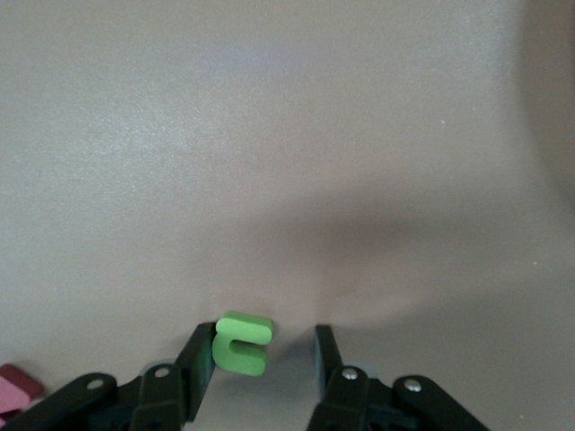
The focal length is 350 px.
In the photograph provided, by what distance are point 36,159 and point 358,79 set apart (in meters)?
0.144

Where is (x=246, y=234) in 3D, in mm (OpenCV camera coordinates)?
(-19, 8, 152)

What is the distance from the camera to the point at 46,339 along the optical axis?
0.158 metres

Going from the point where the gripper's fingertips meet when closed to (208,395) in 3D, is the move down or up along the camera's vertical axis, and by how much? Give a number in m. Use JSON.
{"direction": "down", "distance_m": 0.022}

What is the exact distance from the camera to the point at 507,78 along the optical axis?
0.472 ft

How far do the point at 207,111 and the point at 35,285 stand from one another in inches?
4.35

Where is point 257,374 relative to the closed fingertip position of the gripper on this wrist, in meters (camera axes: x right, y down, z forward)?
(-0.003, 0.009, -0.012)

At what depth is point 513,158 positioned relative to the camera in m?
0.147

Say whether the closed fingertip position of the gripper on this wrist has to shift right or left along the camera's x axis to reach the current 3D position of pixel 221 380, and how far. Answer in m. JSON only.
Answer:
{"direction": "left", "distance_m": 0.020}

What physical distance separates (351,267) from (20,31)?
0.570ft

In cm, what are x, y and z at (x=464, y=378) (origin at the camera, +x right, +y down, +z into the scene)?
(7.9, 7.3, 15.6)

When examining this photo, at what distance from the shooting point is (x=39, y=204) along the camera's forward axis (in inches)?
6.01

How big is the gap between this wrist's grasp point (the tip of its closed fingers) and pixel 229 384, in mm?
25

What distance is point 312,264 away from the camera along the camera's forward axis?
0.500 ft

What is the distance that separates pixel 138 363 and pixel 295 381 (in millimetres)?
72

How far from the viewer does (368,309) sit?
0.154m

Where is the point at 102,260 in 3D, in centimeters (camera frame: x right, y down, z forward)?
(-8.3, 2.0, 15.4)

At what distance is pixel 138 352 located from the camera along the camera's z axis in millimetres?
157

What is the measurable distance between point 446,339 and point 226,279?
0.101 m

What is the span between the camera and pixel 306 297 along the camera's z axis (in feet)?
0.505

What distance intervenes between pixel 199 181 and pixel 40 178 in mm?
71

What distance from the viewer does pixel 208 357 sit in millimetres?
150
